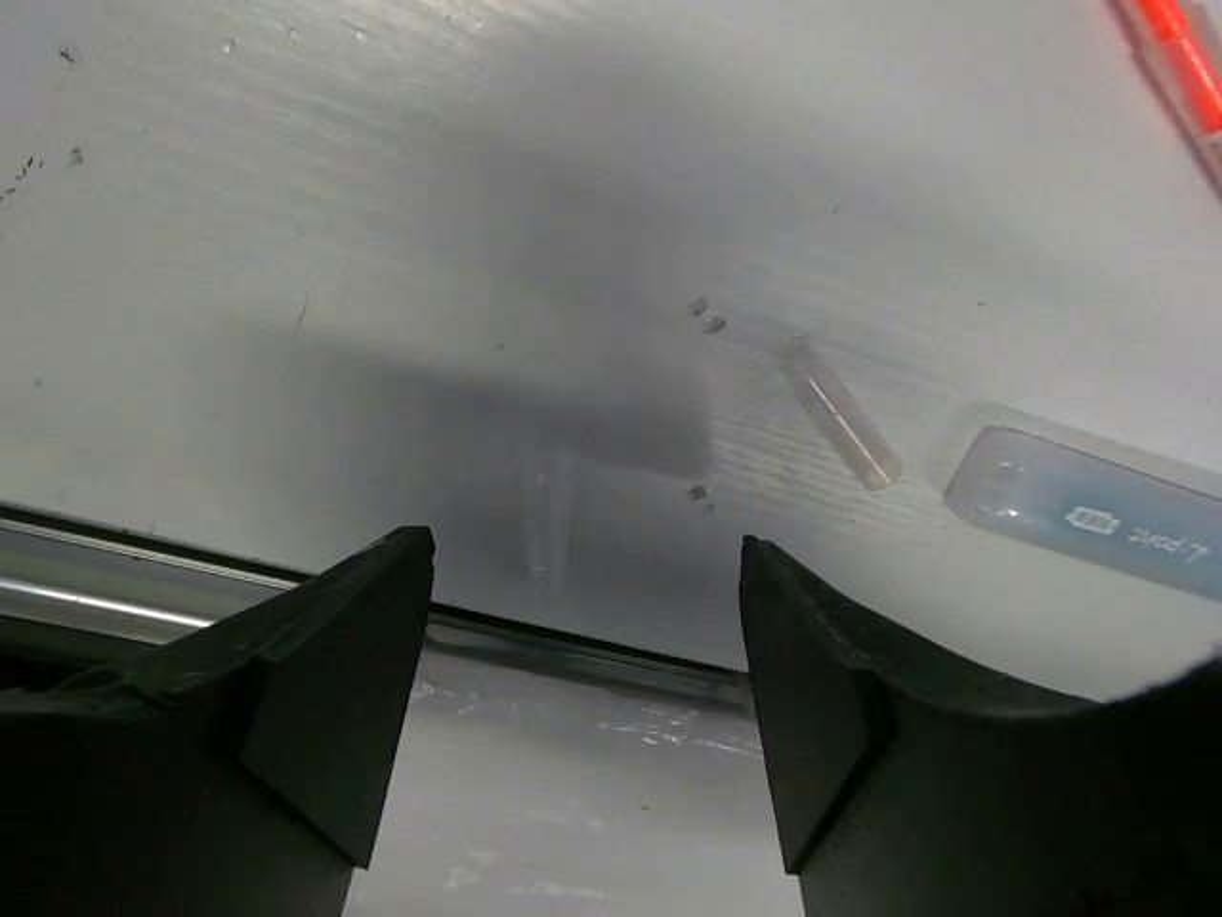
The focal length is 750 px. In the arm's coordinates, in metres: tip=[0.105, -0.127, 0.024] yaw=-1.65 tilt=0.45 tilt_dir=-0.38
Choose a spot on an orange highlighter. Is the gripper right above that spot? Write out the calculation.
Orange highlighter: at (1173, 33)
Spot straight below the gripper: (572, 503)
Offset right in the picture ≈ 0.108 m
Offset up in the picture ≈ 0.092 m
Picture right, in the arm's axes = (cos(yaw), sin(yaw)) = (cos(-1.65), sin(-1.65)) = (-0.079, -0.997)
Picture up, in the arm's axes = (-sin(yaw), cos(yaw)) = (0.997, -0.079)
Move = offset right × picture right + offset up × picture up = 0.108 × (-0.079, -0.997) + 0.092 × (0.997, -0.079) = (0.083, -0.115) m
Target = tip + move = (0.105, -0.127) + (0.083, -0.115) = (0.188, -0.242) m
Length of the move = √(0.083² + (-0.115)²) = 0.142 m
Lined up (within 0.02 m)? 0.142 ≥ 0.02, so no
